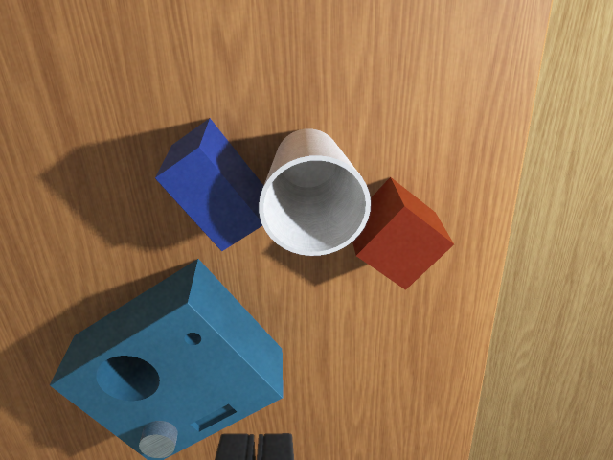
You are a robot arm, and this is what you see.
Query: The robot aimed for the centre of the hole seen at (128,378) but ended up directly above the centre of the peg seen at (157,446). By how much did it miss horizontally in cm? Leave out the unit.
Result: 6.6
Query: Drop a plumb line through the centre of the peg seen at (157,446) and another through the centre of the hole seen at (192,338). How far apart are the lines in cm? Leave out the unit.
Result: 11.0
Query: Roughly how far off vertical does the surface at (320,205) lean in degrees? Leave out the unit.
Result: 8
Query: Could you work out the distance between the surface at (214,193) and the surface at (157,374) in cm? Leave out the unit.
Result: 19.3
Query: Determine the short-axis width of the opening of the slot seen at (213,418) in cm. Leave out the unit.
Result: 1.2
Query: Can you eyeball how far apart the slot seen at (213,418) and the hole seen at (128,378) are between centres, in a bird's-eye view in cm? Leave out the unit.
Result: 8.0
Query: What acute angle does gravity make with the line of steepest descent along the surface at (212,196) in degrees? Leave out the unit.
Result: 90
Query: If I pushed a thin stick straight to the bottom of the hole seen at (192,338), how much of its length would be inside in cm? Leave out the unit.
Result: 0.9
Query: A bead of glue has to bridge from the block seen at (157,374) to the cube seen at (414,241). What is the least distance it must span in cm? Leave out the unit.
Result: 12.0
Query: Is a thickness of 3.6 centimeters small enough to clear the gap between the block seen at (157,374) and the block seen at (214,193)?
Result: Yep.
